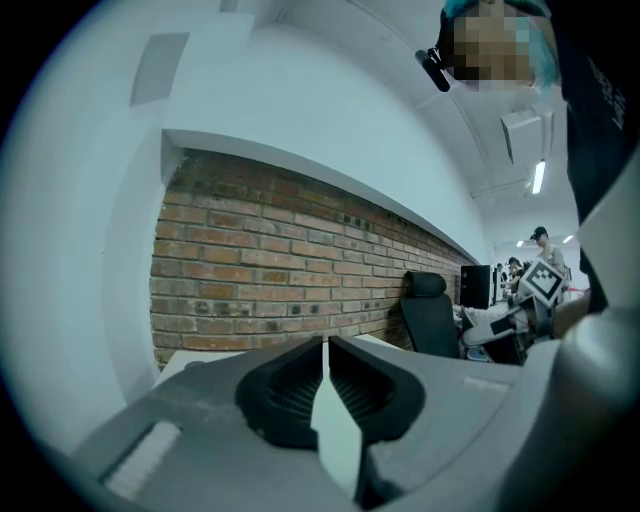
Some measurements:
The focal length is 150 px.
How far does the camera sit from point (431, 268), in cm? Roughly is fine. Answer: Somewhere near 111 cm.
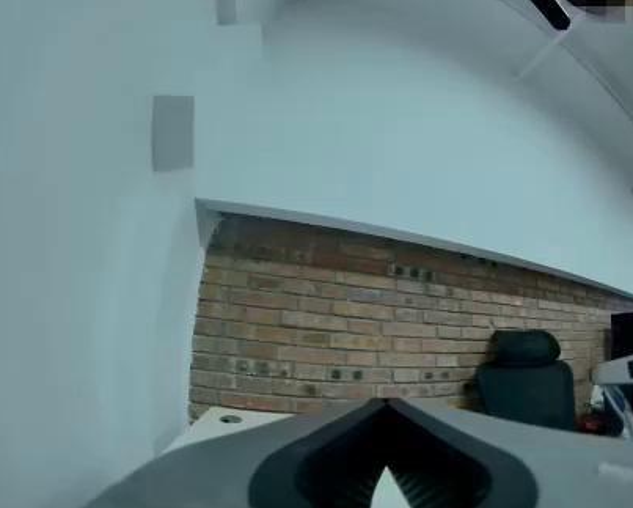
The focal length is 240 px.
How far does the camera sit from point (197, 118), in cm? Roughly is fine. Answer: Somewhere near 72 cm.
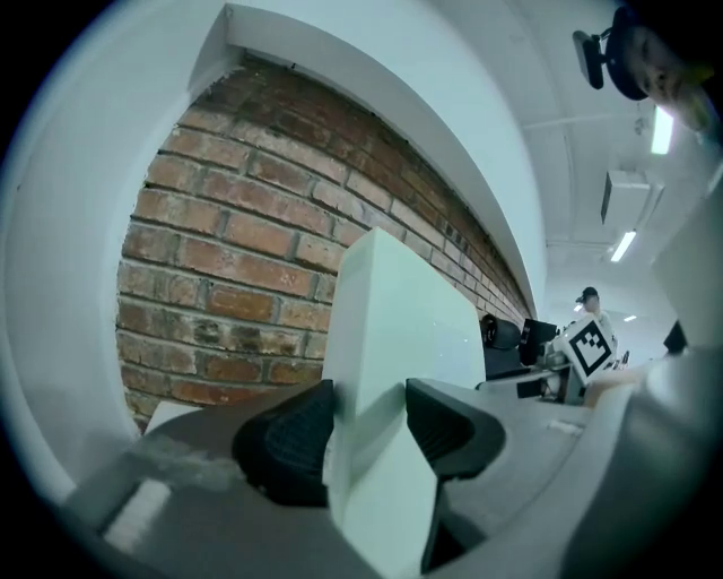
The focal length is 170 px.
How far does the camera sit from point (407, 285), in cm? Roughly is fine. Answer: Somewhere near 12 cm.
